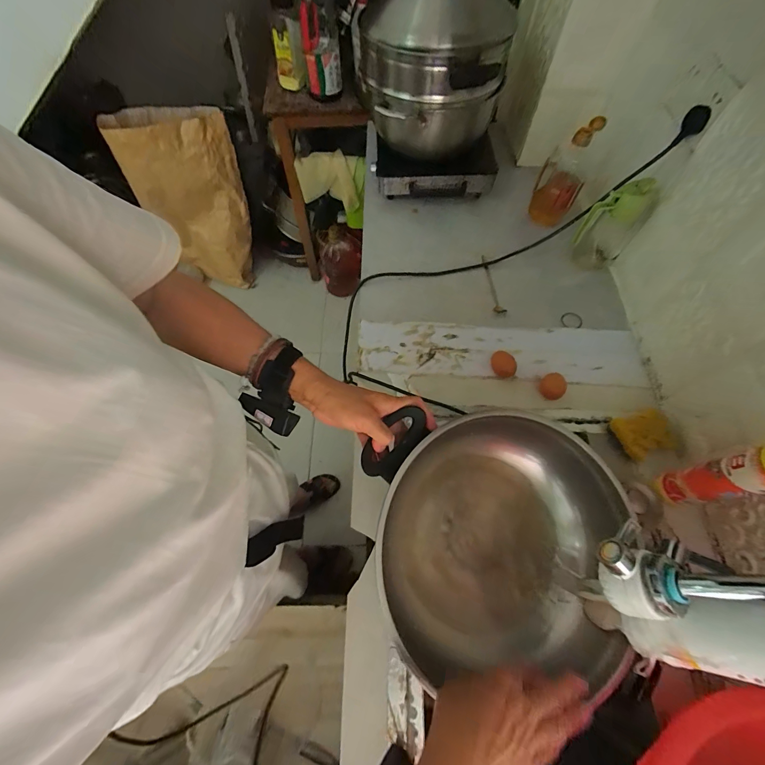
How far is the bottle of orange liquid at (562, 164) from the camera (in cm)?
79.3
